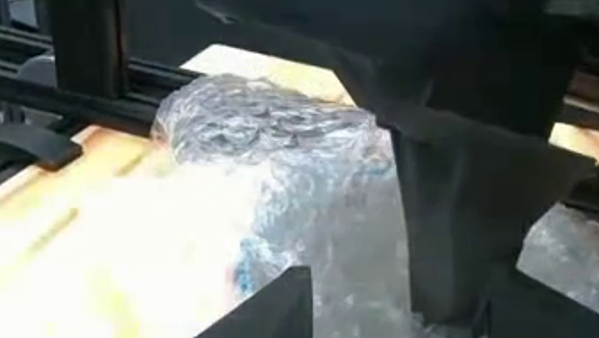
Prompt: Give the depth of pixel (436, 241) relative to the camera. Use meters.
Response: 0.112 m

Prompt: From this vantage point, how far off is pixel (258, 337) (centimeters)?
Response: 7.5 cm

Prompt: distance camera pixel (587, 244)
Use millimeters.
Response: 141 mm

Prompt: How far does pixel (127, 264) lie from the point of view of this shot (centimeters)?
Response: 28.1 cm

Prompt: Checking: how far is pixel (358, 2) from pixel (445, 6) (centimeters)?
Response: 1.2 cm

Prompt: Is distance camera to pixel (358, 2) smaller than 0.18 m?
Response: Yep

